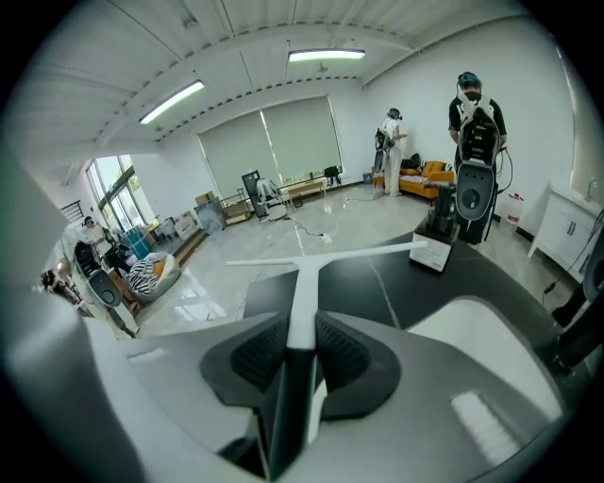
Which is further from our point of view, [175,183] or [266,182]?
[175,183]

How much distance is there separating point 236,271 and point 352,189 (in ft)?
11.919

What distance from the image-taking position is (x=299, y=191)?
3356 mm

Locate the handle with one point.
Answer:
[303, 284]

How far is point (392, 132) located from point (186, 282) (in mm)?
4373

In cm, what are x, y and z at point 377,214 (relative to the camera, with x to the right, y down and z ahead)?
(125.0, -45.9, 215.4)

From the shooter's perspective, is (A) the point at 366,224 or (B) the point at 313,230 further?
(B) the point at 313,230

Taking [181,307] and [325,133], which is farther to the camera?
[325,133]

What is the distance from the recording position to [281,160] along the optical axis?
365.9 centimetres

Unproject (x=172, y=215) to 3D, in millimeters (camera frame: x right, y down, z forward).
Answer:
(-4169, -882, 3692)

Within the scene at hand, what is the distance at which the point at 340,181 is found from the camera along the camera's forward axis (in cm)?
393.4

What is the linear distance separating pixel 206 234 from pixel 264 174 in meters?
2.388

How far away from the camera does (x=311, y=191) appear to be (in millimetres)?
4252

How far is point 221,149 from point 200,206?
165.4cm

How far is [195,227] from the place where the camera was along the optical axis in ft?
12.214

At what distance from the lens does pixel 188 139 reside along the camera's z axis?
9.210ft

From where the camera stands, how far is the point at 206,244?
10.052 feet

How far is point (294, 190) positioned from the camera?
10.906ft
